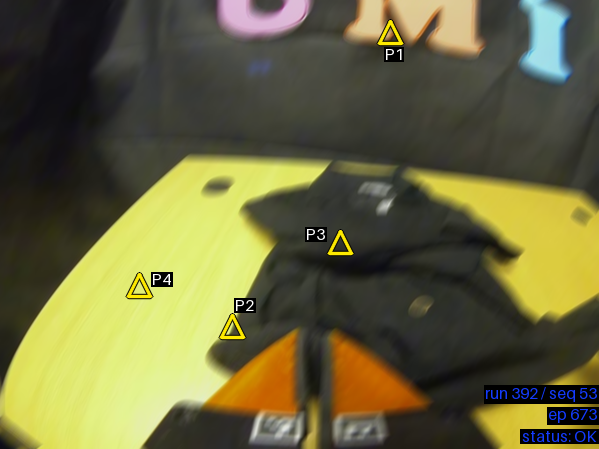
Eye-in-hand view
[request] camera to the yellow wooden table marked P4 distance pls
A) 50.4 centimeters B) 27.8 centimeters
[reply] B
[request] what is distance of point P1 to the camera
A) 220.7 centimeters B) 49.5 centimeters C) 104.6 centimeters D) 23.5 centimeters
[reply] B
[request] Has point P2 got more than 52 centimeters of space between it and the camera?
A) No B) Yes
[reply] A
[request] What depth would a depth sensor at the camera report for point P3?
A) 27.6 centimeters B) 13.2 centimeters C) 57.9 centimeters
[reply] A
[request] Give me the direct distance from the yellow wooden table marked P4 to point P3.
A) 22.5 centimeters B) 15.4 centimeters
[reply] A
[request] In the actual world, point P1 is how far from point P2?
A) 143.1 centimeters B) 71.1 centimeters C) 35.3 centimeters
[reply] B
